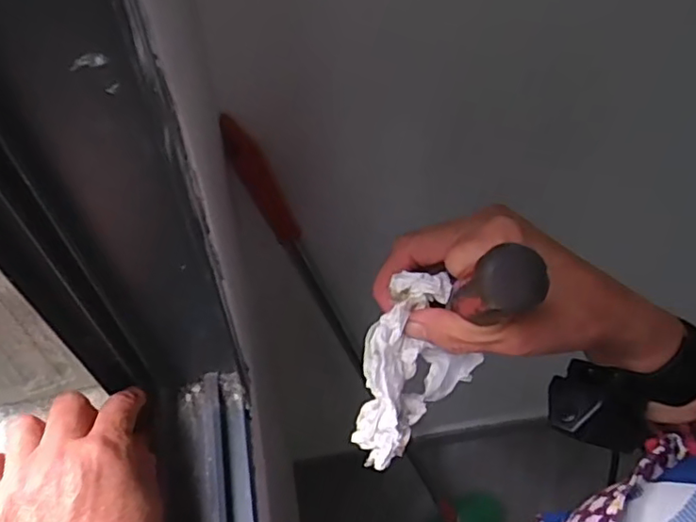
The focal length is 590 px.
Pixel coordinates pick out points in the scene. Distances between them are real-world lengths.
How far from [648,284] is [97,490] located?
0.55 m

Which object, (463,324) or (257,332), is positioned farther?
(257,332)

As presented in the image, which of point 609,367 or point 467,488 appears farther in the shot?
point 467,488

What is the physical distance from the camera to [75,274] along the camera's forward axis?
24.7 cm

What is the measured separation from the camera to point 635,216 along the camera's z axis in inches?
22.17

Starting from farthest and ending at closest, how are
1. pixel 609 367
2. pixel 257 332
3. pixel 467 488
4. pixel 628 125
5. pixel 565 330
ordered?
pixel 467 488 → pixel 257 332 → pixel 628 125 → pixel 609 367 → pixel 565 330

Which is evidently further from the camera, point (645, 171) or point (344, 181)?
point (344, 181)

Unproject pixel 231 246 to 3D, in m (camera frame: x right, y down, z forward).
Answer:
(-0.106, -0.013, 0.532)

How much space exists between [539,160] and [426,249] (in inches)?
11.22

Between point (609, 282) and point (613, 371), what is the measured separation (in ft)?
0.21

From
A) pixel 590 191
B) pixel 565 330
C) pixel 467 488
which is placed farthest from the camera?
pixel 467 488

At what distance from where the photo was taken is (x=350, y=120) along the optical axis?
539 millimetres

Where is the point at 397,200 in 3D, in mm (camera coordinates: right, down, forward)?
(51, -62, 598)

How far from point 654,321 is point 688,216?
306 mm

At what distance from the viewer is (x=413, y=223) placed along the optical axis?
2.015ft

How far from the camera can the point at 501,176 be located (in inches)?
22.08

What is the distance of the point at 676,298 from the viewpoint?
0.61m

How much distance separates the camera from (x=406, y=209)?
60.5 centimetres

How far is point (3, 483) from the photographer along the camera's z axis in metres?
0.28

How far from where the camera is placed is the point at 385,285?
0.31 meters

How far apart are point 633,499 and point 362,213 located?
40.9 centimetres

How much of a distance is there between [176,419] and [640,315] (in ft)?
0.92

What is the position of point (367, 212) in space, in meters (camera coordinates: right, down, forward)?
(0.020, -0.051, 0.610)
